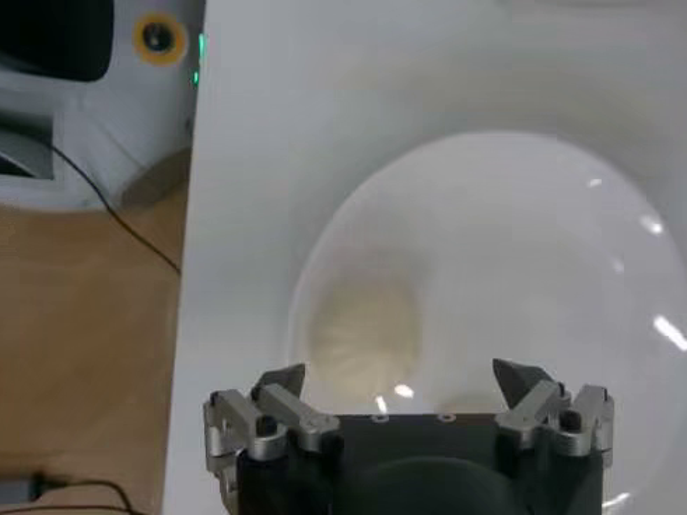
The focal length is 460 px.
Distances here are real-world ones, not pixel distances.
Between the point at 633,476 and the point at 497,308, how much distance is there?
0.590 feet

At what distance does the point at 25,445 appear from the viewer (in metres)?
1.088

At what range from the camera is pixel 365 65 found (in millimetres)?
337

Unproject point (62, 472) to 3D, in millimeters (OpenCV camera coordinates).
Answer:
(-643, 494, 1096)

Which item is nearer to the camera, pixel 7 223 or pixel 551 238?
pixel 551 238

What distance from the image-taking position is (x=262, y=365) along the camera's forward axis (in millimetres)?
336

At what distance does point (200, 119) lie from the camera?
33.0cm

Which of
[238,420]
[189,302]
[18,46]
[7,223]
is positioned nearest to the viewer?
[238,420]

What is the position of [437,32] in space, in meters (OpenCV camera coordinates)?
(0.070, -0.167, 0.340)

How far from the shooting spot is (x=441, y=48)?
341 millimetres

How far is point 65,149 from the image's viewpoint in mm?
807

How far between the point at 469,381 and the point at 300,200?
185 mm

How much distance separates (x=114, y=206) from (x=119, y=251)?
241 millimetres

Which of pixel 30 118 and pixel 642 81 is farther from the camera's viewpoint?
pixel 30 118

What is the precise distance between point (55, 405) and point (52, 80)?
717 mm

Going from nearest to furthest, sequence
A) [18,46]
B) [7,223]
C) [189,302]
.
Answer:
[189,302] → [18,46] → [7,223]

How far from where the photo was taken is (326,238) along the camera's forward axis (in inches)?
12.22

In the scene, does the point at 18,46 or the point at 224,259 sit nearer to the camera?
the point at 224,259

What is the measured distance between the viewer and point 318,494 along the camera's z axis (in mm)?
132

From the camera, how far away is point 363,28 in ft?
1.103

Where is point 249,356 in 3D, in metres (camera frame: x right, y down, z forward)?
(-0.066, 0.071, 0.335)

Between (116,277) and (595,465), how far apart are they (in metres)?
1.128

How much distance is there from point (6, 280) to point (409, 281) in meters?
1.084
